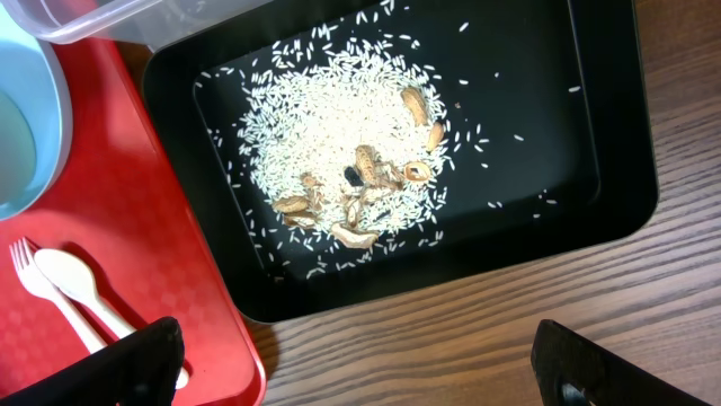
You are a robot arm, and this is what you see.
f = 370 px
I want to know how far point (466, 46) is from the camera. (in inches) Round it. 9 in
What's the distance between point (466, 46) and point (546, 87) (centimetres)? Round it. 6 cm
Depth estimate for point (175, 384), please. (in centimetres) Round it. 9 cm
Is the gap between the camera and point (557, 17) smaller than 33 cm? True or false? true
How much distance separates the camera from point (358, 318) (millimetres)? 288 mm
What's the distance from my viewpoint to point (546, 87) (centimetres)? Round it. 23 cm
